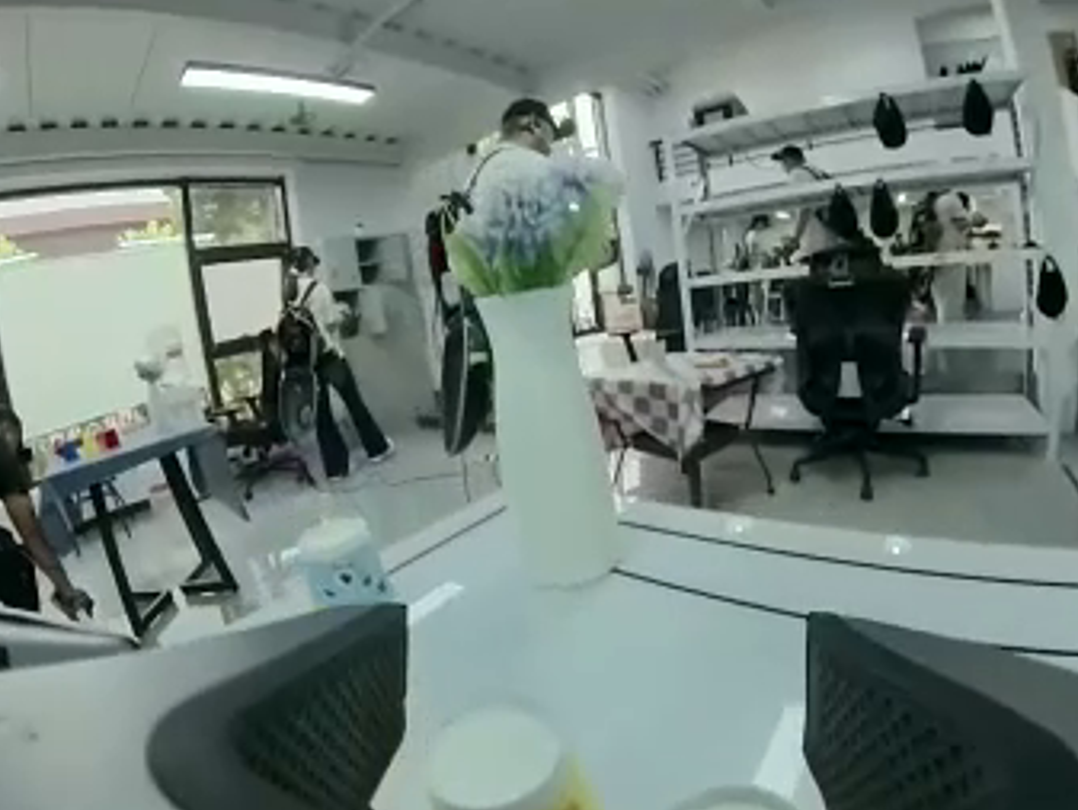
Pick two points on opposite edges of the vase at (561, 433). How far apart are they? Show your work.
Actual size: about 7.8 cm
Opposite edges: (501, 446), (595, 427)
Apparent size = sqrt((595 - 501)^2 + (446 - 427)^2) = 96 px
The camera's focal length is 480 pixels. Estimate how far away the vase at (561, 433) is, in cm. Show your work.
Distance from the camera = focal length * actual size / apparent size = 480 * 7.8 / 96 = 39.0 cm
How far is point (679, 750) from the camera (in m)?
0.215
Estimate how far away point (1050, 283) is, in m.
1.730
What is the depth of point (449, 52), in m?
2.946
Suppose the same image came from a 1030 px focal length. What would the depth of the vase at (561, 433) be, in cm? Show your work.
Distance from the camera = focal length * actual size / apparent size = 1030 * 7.8 / 96 = 83.7 cm
